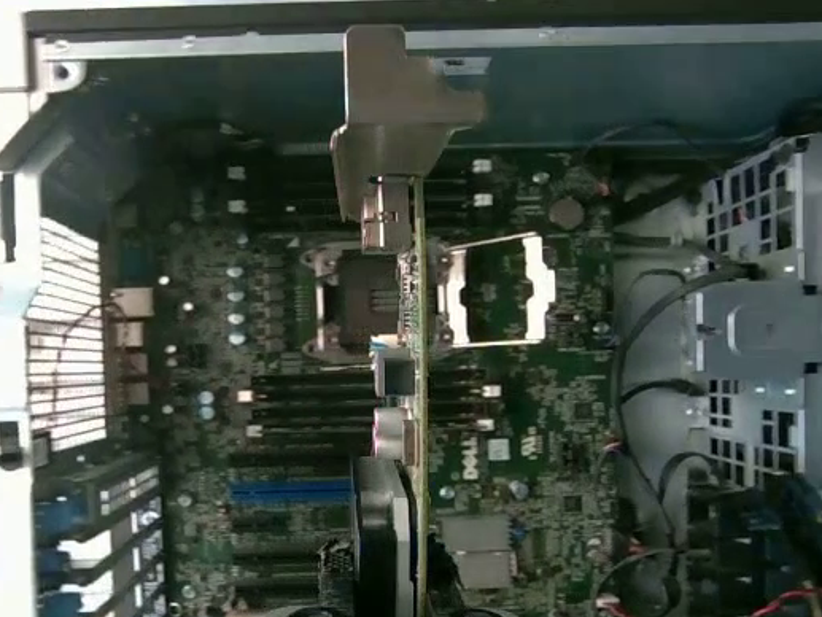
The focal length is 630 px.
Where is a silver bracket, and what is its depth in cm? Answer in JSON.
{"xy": [763, 329], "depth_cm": 31.0}
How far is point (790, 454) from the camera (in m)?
0.324
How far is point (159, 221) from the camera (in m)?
0.390
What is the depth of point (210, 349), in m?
0.392
